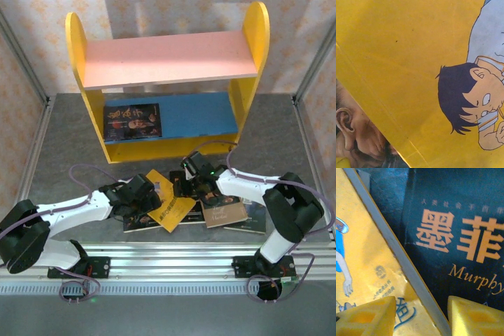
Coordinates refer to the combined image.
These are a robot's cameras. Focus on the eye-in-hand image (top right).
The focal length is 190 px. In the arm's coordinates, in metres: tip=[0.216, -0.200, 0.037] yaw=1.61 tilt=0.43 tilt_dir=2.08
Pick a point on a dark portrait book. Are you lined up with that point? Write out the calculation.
Dark portrait book: pixel (354, 139)
Going straight down, the gripper lands at: (434, 166)
Error right in the picture ≈ -0.035 m
Error up in the picture ≈ 0.015 m
Picture right, in the arm's axes = (cos(yaw), sin(yaw)) = (cos(1.61), sin(1.61)) = (-0.039, 0.999)
Picture up, in the arm's axes = (-sin(yaw), cos(yaw)) = (-0.999, -0.039)
Move = error right * picture right + error up * picture up = -0.035 * (-0.039, 0.999) + 0.015 * (-0.999, -0.039) = (-0.014, -0.036) m
Goal = tip + move = (0.216, -0.200) + (-0.014, -0.036) = (0.202, -0.236) m
Length of the move = sqrt((-0.014)^2 + (-0.036)^2) = 0.039 m
Lined up (within 0.02 m)? 0.039 >= 0.02, so no
